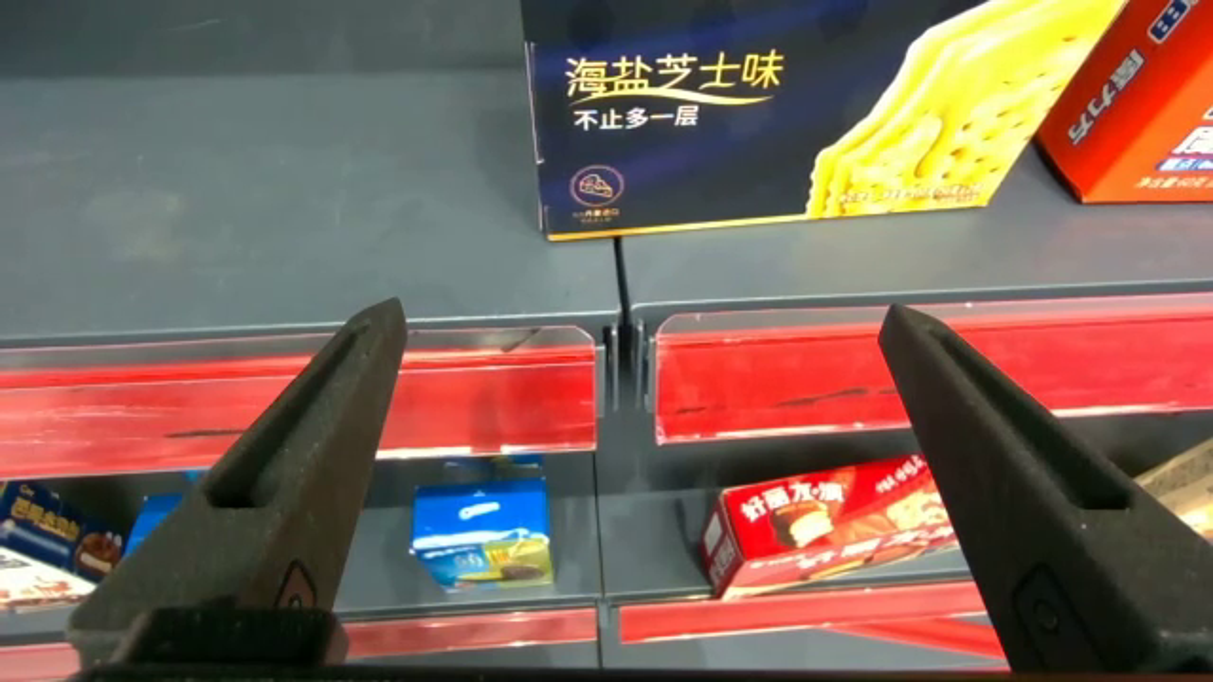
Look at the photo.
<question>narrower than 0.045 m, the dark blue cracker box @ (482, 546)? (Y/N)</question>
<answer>N.</answer>
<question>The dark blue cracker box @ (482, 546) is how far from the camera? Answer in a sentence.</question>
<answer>Seen from the camera, the dark blue cracker box @ (482, 546) lies at a depth of 0.437 m.</answer>
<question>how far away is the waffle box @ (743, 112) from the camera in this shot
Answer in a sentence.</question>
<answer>In this image, the depth of the waffle box @ (743, 112) is roughly 0.176 m.</answer>
